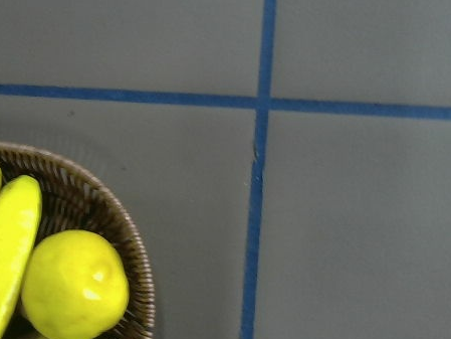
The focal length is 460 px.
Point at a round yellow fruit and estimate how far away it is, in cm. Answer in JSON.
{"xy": [75, 283], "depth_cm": 30.1}
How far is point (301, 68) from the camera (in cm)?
36.6
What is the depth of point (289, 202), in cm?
36.0
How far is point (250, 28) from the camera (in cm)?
37.5
